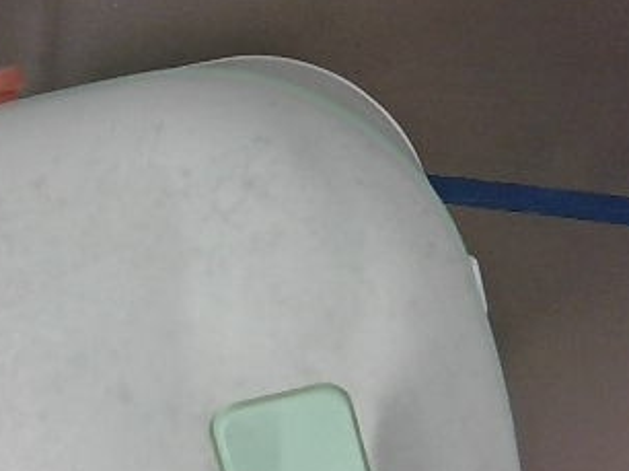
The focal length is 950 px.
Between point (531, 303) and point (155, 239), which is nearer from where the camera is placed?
point (155, 239)

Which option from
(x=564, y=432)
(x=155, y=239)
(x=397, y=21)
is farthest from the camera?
(x=564, y=432)

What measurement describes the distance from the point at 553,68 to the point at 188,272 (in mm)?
204

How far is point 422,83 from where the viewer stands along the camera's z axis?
333 millimetres

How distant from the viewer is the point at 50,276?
0.545ft

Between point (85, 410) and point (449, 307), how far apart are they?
0.07m

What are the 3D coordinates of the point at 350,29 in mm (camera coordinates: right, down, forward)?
(12, -71, 330)

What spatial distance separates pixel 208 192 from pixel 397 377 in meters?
0.05

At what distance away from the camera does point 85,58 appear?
1.112 feet

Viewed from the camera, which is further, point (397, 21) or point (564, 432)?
point (564, 432)

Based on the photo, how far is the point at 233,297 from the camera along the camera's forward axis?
0.543 ft

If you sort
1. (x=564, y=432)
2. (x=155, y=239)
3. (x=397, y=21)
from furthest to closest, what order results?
(x=564, y=432) > (x=397, y=21) > (x=155, y=239)

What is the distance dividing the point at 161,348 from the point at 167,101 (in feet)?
0.14

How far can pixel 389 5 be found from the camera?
0.33m

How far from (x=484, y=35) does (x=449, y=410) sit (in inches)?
7.40

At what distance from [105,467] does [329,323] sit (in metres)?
0.05

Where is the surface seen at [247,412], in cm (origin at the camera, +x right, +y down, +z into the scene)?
(-1.2, 3.1, 16.9)

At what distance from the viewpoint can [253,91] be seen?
0.573 ft

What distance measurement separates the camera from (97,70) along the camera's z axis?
340mm

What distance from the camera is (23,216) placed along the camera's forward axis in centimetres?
16.6

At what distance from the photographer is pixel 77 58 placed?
0.34 meters

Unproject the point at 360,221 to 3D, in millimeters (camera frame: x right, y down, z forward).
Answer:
(8, -3, 168)
